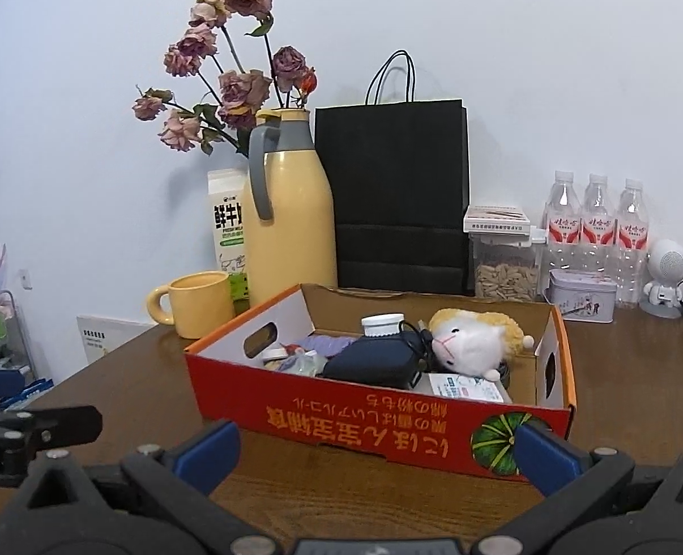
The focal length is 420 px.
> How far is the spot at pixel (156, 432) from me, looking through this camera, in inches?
approximately 14.2 in
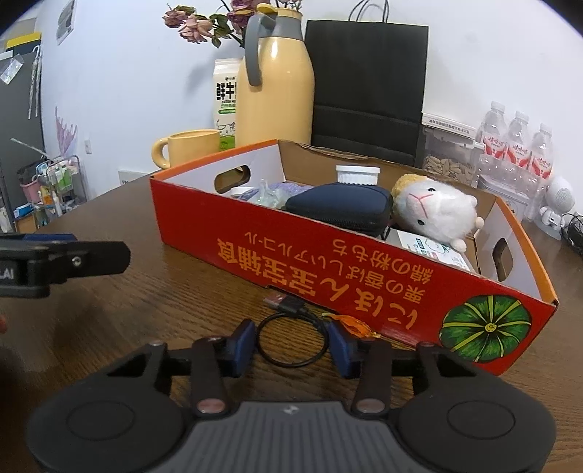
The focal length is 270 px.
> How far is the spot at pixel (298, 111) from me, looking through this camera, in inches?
approximately 15.7 in
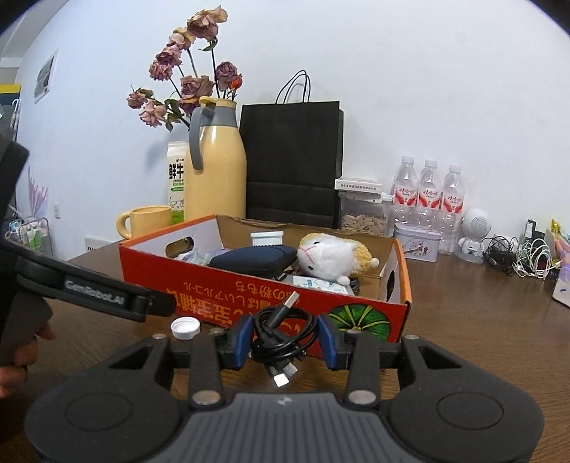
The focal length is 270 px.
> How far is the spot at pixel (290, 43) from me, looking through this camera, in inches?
approximately 22.6 in
